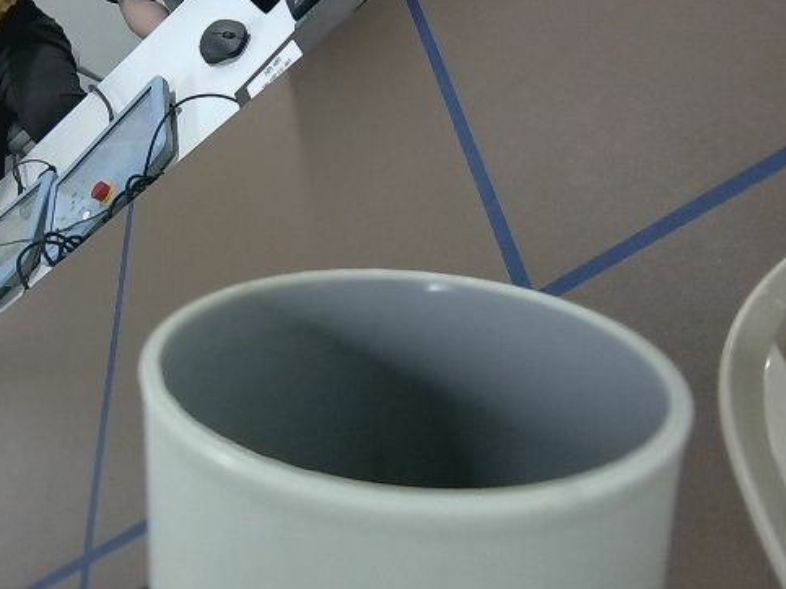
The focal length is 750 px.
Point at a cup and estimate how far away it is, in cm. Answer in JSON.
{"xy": [362, 430], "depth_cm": 15.0}
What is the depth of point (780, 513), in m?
0.172
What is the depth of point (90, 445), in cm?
66.0
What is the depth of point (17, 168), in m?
1.530
